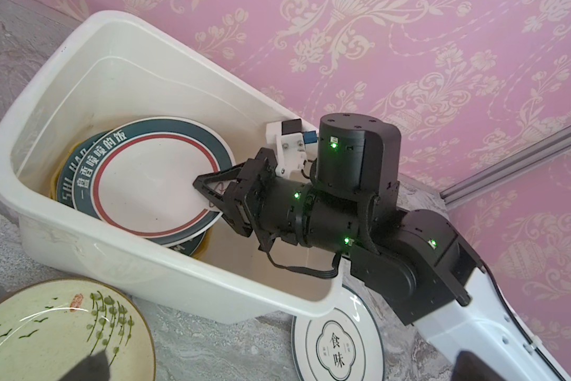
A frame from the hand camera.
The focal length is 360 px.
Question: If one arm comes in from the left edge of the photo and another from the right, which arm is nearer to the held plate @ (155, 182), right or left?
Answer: left

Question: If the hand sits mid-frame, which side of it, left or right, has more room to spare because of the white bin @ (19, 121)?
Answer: right

